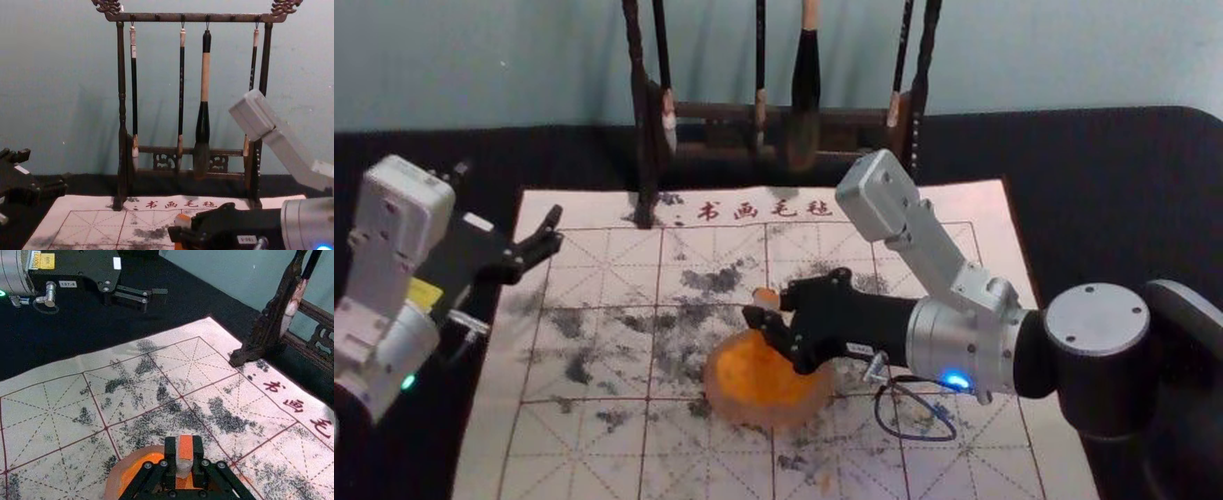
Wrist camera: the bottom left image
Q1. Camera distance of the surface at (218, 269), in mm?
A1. 512 mm from the camera.

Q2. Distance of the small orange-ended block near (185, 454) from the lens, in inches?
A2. Roughly 5.9 in.

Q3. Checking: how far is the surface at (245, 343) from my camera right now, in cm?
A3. 31.7 cm or so.

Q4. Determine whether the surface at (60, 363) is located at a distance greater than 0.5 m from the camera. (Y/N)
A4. N

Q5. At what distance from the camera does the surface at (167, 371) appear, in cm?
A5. 32.5 cm.

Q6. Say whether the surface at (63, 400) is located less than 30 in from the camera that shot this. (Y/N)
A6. Y

